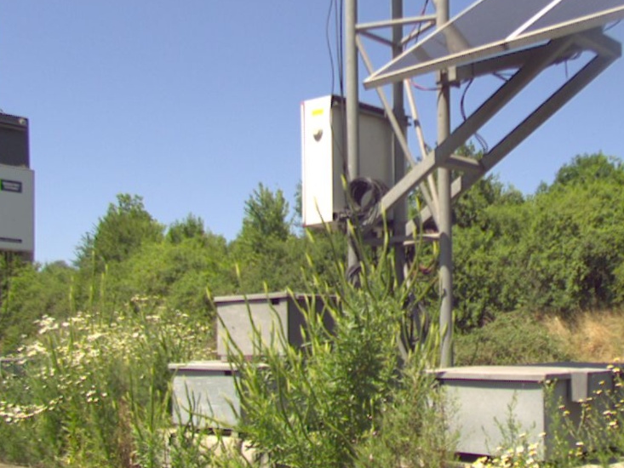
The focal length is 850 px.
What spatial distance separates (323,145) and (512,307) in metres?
27.9

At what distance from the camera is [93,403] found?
200 inches

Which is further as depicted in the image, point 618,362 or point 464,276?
point 464,276

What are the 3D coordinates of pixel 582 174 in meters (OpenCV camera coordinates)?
(12.32, -2.59, 38.35)

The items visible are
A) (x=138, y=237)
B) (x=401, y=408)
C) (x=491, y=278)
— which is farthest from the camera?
(x=138, y=237)

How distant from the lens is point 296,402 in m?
3.41

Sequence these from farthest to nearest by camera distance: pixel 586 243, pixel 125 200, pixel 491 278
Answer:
1. pixel 125 200
2. pixel 491 278
3. pixel 586 243

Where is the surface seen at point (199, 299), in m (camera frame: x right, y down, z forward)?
(-5.34, 3.12, 41.17)

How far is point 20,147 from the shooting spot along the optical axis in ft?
27.0

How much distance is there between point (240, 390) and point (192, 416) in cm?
34

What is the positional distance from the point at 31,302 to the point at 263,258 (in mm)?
19839

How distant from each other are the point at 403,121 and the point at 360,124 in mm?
205

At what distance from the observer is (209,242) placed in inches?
2210

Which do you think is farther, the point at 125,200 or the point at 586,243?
the point at 125,200

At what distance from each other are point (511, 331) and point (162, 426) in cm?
2590

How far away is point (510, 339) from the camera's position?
2802cm

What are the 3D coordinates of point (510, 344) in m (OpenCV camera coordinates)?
(6.60, 3.54, 27.59)

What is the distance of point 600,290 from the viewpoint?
29.9m

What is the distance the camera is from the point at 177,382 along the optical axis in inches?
172

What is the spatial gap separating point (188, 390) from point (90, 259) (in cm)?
186

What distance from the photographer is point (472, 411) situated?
9.98 ft

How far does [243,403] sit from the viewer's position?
3.82 meters
